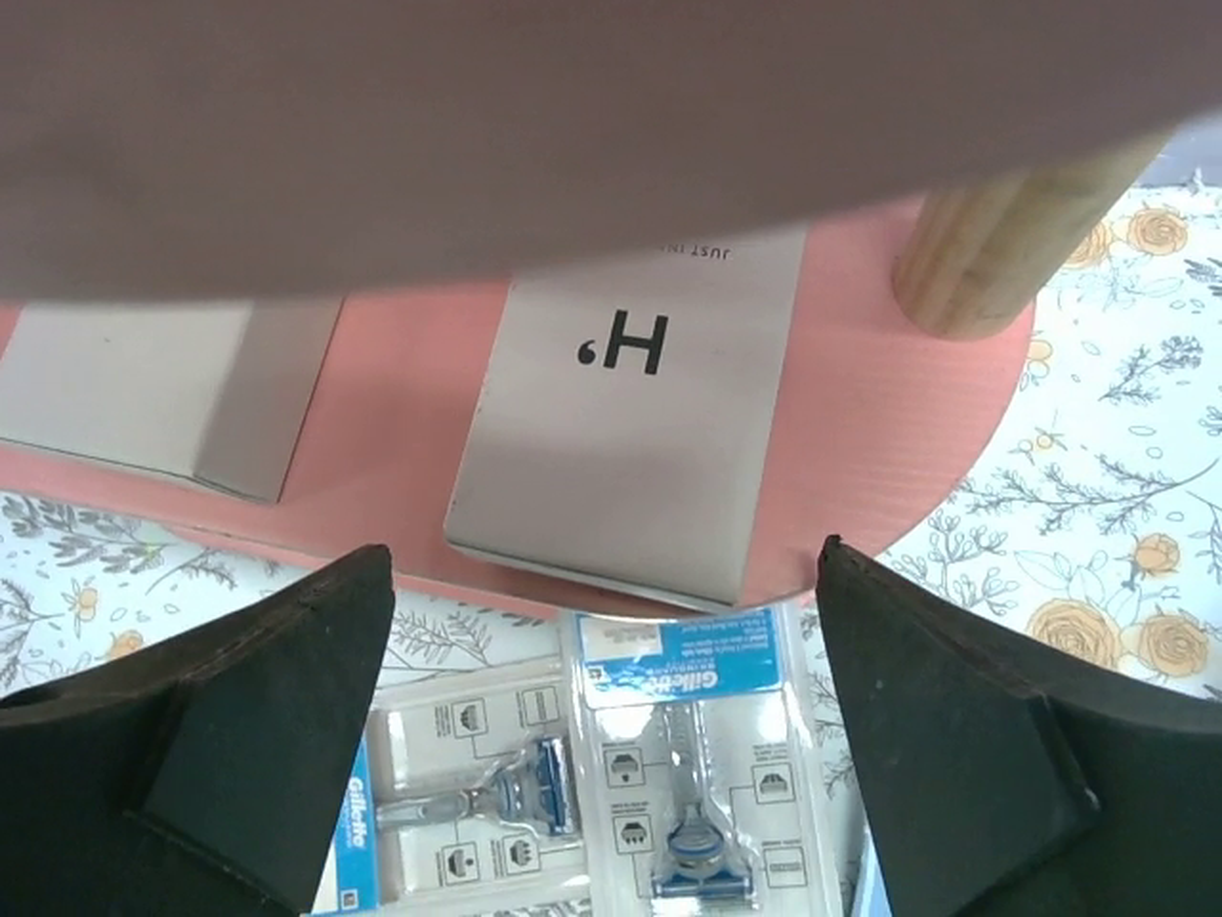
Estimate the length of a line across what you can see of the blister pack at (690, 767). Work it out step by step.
Actual size ≈ 10.7 cm
Edge pixels: (577, 779), (816, 754)
Apparent size = √((816 - 577)² + (779 - 754)²) = 240 px
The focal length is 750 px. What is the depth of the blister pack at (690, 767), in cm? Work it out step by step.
Depth = focal length · actual size / apparent size = 750 · 10.7 / 240 = 33.4 cm
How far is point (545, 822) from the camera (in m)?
0.333
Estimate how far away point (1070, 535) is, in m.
0.339
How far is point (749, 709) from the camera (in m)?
0.316
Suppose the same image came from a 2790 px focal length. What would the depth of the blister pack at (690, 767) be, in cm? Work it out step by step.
Depth = focal length · actual size / apparent size = 2790 · 10.7 / 240 = 124.4 cm
